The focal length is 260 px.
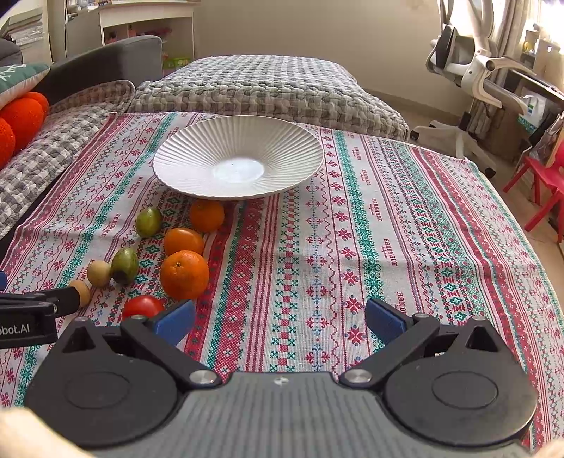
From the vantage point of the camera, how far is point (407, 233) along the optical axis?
0.28 metres

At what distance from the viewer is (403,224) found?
0.29 metres

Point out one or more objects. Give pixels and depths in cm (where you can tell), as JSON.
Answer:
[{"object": "white ribbed plate", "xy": [183, 147], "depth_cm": 33.0}, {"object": "office chair", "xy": [469, 74], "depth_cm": 73.8}, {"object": "red chair", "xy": [551, 174]}, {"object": "patterned cloth", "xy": [387, 228], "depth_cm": 28.6}, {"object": "red tomato", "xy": [142, 305], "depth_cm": 17.3}, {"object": "quilted bench", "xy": [264, 88], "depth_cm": 45.4}]

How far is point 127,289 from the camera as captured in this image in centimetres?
21.1

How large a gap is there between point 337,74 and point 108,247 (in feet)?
2.16

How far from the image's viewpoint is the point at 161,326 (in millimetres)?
90

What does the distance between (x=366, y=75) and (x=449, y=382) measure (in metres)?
2.09

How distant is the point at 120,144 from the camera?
362 millimetres

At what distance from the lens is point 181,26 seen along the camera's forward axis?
1329mm

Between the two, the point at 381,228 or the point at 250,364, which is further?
the point at 381,228

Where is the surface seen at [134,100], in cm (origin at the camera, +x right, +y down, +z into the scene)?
(-31.3, -30.0, 44.5)

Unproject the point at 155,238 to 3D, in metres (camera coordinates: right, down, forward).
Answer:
(-0.129, -0.001, 0.252)

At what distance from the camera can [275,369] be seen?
0.573 ft

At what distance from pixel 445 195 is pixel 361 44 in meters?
1.74

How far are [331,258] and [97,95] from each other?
0.67 m

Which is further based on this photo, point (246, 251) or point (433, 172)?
point (433, 172)

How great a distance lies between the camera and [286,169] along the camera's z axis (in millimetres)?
317

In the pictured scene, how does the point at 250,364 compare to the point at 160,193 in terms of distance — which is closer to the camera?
the point at 250,364
